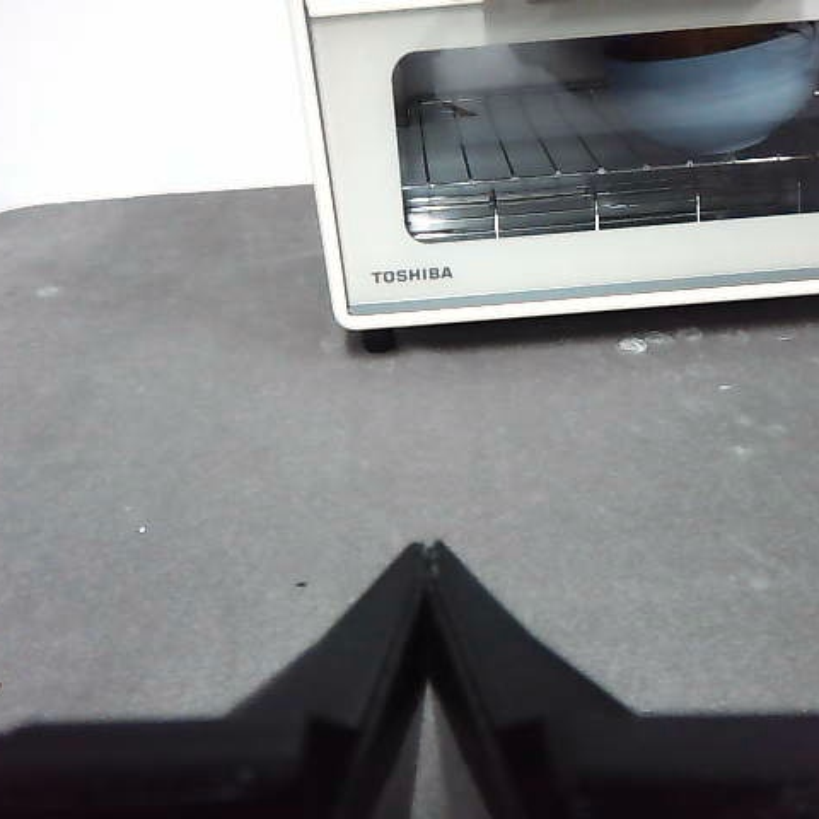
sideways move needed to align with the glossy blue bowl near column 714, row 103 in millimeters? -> right: 133 mm
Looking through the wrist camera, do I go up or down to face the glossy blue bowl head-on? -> up
